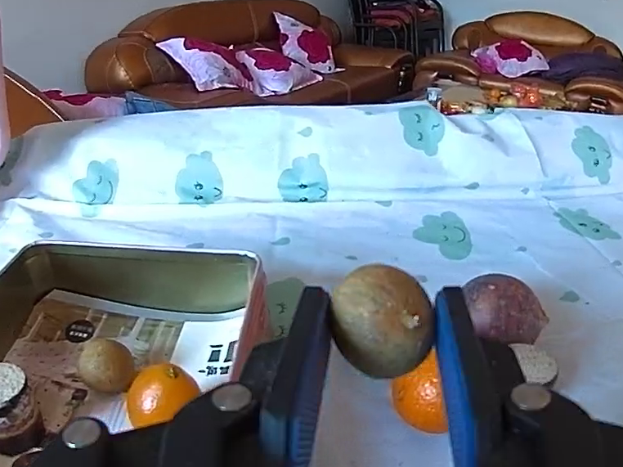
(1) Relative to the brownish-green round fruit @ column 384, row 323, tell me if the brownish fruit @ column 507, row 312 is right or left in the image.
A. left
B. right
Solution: B
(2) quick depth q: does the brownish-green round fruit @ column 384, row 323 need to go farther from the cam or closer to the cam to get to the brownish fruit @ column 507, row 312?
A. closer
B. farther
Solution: B
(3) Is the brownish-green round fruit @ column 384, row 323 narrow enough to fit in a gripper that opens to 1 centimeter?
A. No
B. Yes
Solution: A
